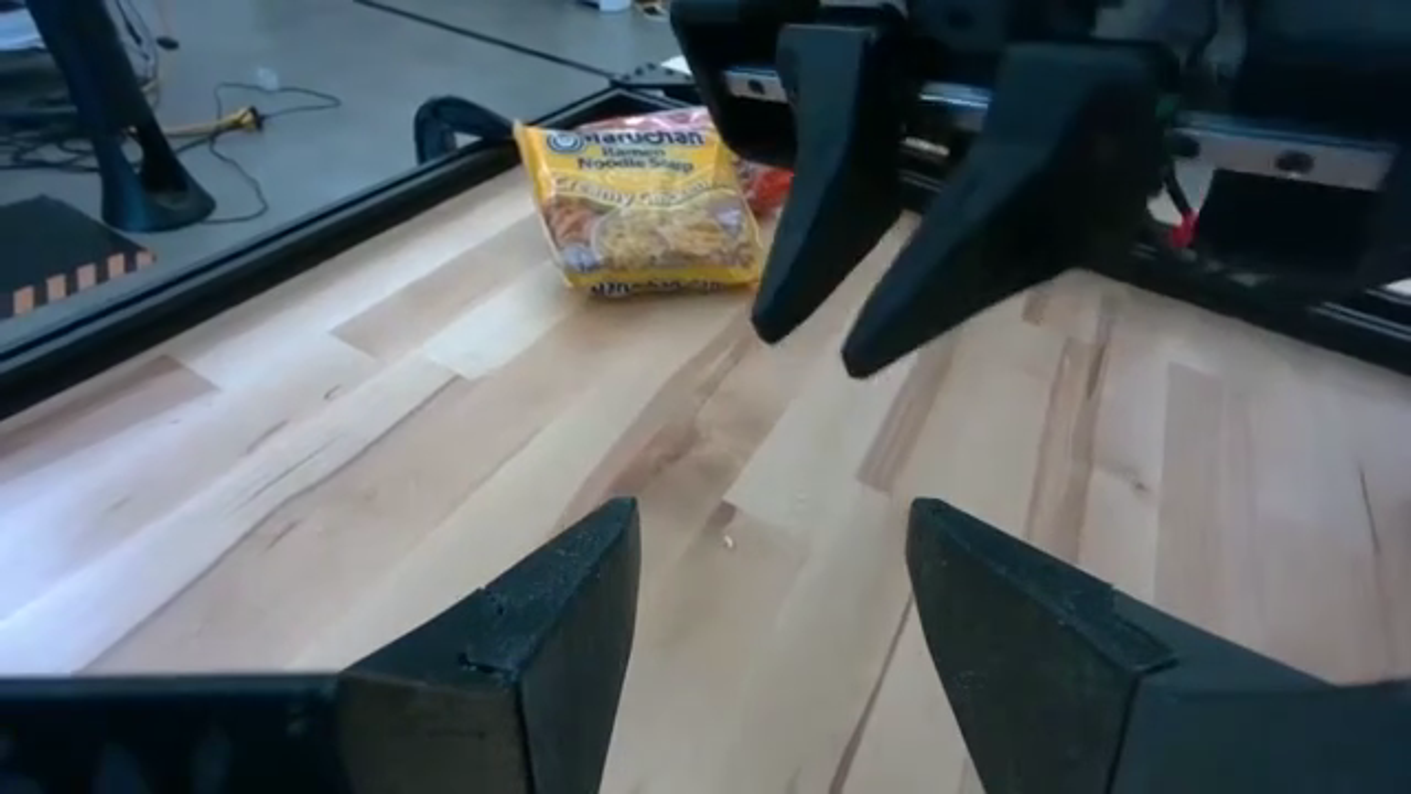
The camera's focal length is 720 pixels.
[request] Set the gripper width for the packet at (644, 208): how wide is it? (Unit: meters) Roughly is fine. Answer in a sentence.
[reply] The width across the packet at (644, 208) works out to 0.12 m.
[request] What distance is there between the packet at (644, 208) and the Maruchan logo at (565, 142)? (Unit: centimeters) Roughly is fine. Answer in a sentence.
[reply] The real-world distance between the packet at (644, 208) and the Maruchan logo at (565, 142) is approximately 6 cm.
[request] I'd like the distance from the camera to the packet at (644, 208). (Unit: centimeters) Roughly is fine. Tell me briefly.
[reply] The depth of the packet at (644, 208) is 40 cm.
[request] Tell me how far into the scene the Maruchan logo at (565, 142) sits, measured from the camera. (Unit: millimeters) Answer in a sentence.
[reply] The Maruchan logo at (565, 142) is at a depth of 412 mm.
